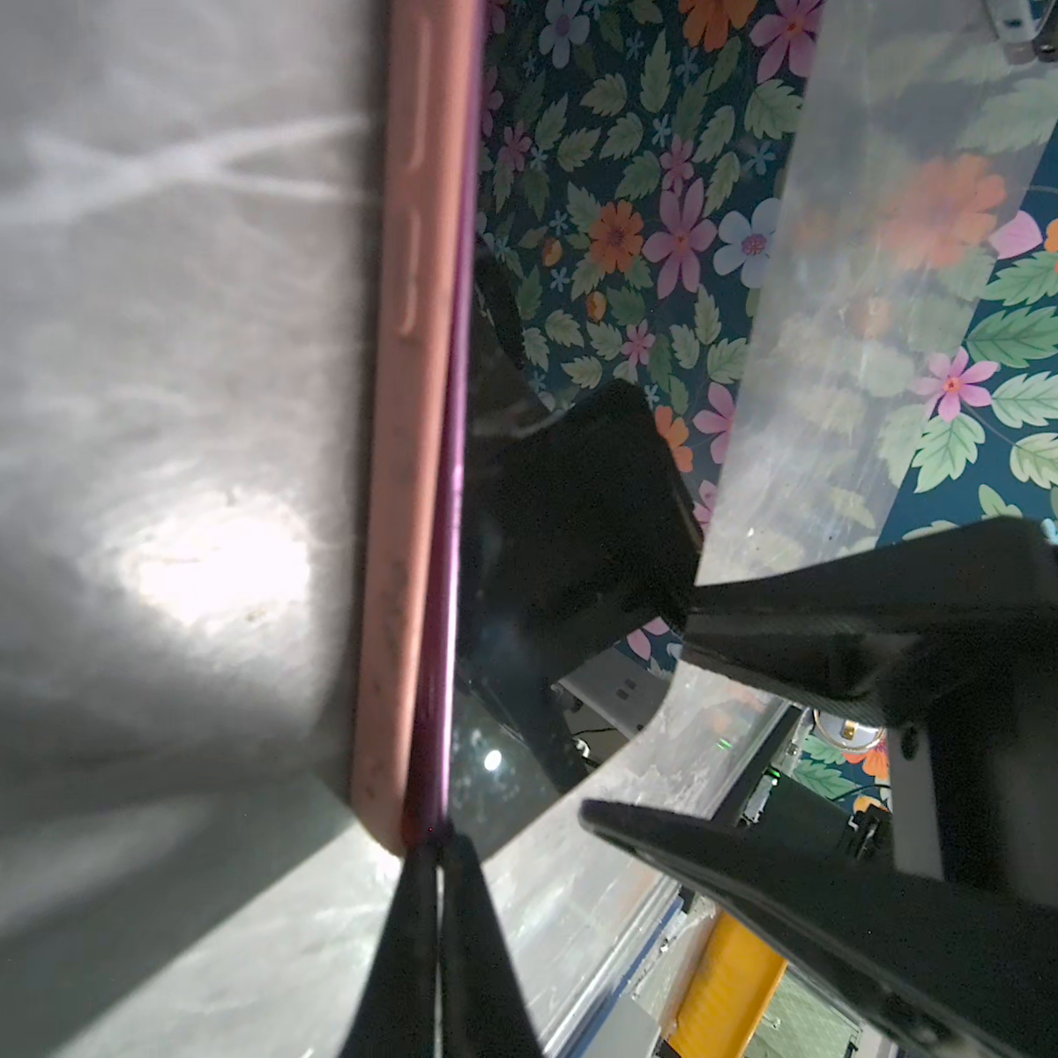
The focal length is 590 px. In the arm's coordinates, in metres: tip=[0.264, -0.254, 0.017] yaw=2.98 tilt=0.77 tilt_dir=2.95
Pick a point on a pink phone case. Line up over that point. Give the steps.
Pink phone case: at (410, 459)
Spot straight below the gripper: (378, 811)
Error right in the picture ~ 0.001 m
Error up in the picture ~ 0.064 m
Picture right, in the arm's axes = (cos(yaw), sin(yaw)) = (cos(2.98), sin(2.98)) = (-0.987, 0.161)
Picture up, in the arm's axes = (-sin(yaw), cos(yaw)) = (-0.161, -0.987)
Move = error right * picture right + error up * picture up = 0.001 * (-0.987, 0.161) + 0.064 * (-0.161, -0.987) = (-0.011, -0.063) m
New position = tip + move = (0.264, -0.254) + (-0.011, -0.063) = (0.253, -0.317) m
Distance to move = sqrt((-0.011)**2 + (-0.063)**2) = 0.064 m
Already lined up (within 0.02 m)? 0.064 >= 0.02, so no
